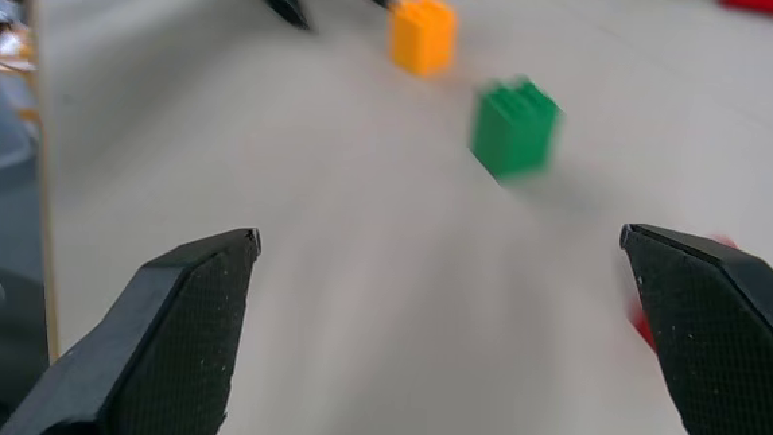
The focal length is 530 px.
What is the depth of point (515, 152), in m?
0.276
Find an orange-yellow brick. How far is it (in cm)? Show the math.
Location: (422, 20)
Opposite edges: (391, 35), (454, 35)
Size in the image = 454 - 391 = 63 px
Real size ≈ 4.2 cm
Distance = focal length × real size / size in the image = 530 × 4.2 / 63 = 35.3 cm
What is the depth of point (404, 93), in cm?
33.9
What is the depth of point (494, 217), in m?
0.258
